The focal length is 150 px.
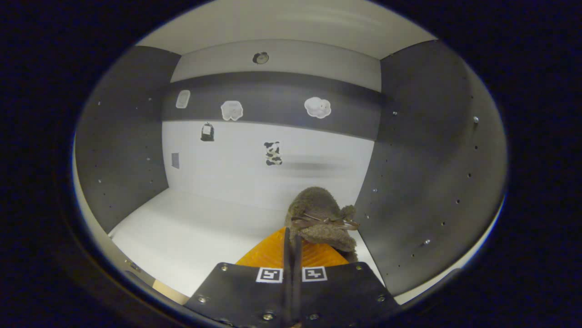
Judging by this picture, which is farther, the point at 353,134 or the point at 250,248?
the point at 353,134

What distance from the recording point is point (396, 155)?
0.604 feet

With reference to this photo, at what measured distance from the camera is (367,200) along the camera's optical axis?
25.6 cm

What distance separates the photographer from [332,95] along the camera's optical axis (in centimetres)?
21.8

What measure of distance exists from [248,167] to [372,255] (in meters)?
0.298

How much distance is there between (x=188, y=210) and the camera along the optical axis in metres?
0.251

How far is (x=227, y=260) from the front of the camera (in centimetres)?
15.7

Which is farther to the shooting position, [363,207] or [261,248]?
[363,207]

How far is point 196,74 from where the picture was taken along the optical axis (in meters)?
0.190

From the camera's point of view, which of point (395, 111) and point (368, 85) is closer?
point (395, 111)

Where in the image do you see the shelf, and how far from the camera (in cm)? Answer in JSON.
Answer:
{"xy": [195, 228], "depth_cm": 20.7}

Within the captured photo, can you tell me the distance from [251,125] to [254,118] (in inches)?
0.61

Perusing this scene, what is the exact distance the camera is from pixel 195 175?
0.280 m

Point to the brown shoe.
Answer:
(320,218)

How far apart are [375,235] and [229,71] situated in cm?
42.8

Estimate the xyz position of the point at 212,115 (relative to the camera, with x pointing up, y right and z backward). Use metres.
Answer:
(0.113, -0.153, -0.231)

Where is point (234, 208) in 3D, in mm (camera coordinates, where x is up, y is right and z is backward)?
(-106, -131, -300)

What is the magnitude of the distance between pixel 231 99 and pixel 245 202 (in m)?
0.240

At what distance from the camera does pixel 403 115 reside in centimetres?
16.2
